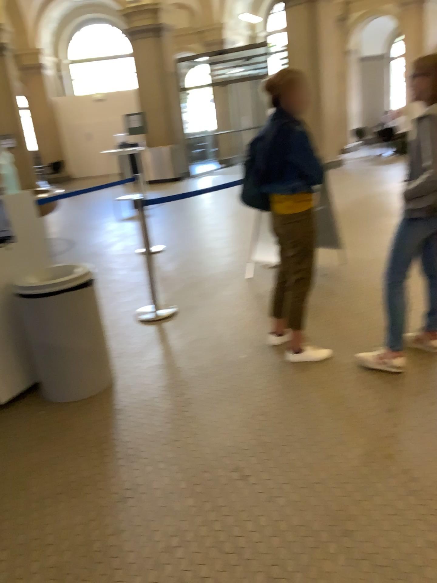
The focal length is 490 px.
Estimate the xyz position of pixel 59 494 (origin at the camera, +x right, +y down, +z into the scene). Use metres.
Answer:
(-0.69, 0.88, 2.11)

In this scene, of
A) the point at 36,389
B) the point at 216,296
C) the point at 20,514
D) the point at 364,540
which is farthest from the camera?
the point at 216,296

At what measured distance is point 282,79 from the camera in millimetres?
2568

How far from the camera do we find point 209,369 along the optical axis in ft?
9.98

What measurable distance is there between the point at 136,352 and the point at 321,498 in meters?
1.81

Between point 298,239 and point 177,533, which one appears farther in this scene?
point 298,239

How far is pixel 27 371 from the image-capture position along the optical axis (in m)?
3.00

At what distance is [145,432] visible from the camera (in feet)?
8.11

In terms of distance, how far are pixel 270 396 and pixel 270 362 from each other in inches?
15.3

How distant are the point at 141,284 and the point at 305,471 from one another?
3.01 meters

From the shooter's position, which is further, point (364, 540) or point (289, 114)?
point (289, 114)

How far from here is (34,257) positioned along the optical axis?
3.06 meters

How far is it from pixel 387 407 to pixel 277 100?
1696 millimetres

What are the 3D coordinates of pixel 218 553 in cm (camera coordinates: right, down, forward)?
(0, 93, 172)

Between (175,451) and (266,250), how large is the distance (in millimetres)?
2973

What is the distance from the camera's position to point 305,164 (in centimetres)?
271

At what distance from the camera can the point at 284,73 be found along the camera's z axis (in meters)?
2.59

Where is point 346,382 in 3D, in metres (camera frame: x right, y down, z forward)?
(0.70, 0.52, 2.71)

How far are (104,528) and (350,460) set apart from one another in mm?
1057

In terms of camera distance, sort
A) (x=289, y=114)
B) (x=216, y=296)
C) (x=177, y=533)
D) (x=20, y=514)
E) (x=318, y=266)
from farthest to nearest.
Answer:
1. (x=318, y=266)
2. (x=216, y=296)
3. (x=289, y=114)
4. (x=20, y=514)
5. (x=177, y=533)

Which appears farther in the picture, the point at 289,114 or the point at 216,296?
the point at 216,296

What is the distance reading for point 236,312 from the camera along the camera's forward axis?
3.91m

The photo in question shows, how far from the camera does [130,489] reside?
2.09 m
